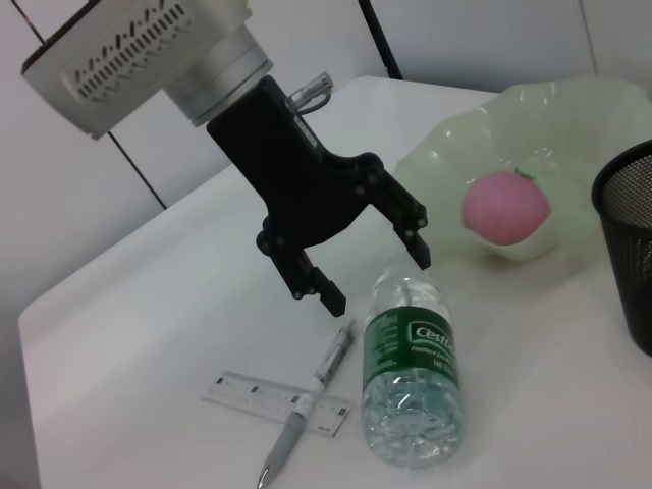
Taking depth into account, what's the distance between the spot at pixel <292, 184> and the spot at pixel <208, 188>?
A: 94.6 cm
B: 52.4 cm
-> B
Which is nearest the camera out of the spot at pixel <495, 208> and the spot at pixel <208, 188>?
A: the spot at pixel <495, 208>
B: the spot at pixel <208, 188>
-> A
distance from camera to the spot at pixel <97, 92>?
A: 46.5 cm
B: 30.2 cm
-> B
